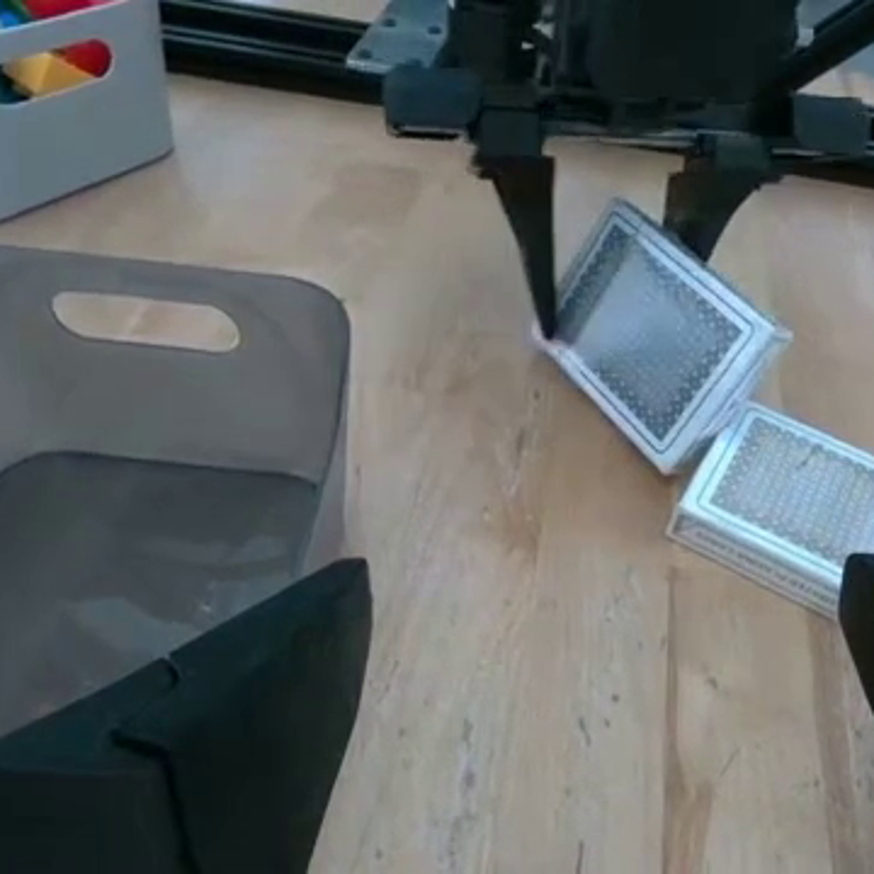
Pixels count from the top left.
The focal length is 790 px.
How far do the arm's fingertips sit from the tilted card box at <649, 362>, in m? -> Around 0.197 meters to the tilted card box at <649, 362>.
